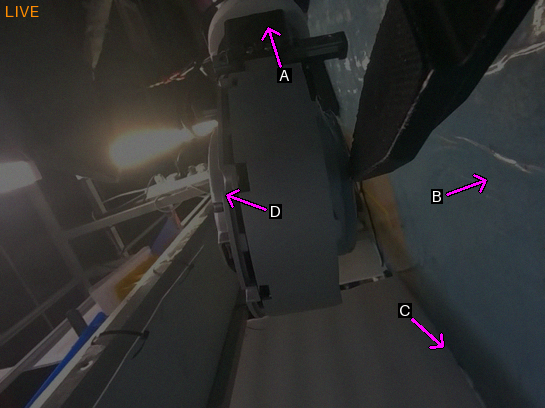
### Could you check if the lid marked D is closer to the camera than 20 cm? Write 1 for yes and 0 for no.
1

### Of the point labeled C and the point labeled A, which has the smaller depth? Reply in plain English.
Between the point labeled C and the point labeled A, the one closer to the camera is the point labeled A.

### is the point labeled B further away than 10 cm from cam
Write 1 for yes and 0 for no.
1

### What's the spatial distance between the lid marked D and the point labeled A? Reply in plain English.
The distance separating the lid marked D and the point labeled A is roughly 9.2 cm.

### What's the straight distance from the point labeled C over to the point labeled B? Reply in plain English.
distance from the point labeled C to the point labeled B is roughly 56.4 cm

